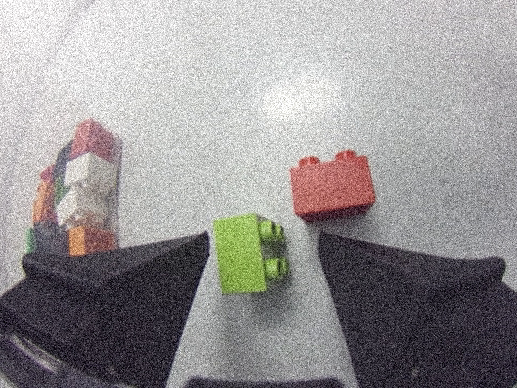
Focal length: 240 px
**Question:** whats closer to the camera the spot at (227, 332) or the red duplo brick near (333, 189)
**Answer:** the red duplo brick near (333, 189)

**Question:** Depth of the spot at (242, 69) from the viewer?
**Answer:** 15.2 centimetres

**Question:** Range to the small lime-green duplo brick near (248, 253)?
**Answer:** 9.3 centimetres

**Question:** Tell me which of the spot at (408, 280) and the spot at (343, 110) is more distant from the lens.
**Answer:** the spot at (343, 110)

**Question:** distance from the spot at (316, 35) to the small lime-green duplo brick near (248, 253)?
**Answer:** 15.0 centimetres

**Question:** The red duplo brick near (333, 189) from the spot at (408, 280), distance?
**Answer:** 5.0 centimetres

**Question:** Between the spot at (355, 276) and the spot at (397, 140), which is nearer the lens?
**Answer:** the spot at (355, 276)

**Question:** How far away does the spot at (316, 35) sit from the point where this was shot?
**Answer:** 14.2 centimetres

